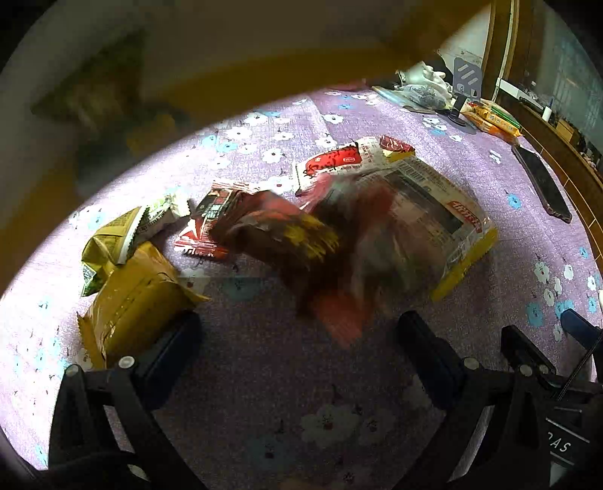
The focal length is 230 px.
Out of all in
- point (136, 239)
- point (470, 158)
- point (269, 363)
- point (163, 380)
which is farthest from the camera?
point (470, 158)

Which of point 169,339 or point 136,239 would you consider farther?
point 136,239

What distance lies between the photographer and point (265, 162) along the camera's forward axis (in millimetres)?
186

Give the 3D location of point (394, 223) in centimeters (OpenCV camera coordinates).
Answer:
(5.2, -1.4, 11.9)

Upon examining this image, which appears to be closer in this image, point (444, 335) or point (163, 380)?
point (163, 380)

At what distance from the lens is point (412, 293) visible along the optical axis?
11.6cm

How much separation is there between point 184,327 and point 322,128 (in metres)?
0.22

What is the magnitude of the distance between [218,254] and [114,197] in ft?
0.48

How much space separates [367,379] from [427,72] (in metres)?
0.50

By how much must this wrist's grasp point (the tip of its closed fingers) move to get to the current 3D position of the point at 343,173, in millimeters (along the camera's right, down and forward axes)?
(30, -85, 19)

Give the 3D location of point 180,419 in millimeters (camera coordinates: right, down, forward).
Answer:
(-57, 82, 77)

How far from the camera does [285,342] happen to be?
10.4cm

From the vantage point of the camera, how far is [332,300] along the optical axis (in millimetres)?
102

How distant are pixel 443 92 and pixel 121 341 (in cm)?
53.9

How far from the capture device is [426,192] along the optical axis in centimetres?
12.9

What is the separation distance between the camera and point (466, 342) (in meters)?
0.10

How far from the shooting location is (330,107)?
25.6cm

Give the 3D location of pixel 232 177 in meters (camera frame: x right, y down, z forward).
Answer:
(-0.053, -0.057, 0.175)

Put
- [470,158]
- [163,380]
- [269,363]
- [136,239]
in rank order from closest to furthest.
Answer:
[163,380]
[269,363]
[136,239]
[470,158]

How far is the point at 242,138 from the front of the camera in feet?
0.70

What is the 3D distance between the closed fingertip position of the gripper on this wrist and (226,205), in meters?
0.08

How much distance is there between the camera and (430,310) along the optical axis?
111 mm

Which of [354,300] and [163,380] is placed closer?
[163,380]

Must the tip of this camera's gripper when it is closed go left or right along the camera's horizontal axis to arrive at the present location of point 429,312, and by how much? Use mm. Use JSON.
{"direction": "right", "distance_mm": 73}

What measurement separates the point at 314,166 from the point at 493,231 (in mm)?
139

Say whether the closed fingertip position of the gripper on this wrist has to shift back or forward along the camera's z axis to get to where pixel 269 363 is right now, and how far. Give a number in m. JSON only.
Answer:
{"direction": "back", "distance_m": 0.032}

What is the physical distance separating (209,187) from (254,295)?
3.94 inches
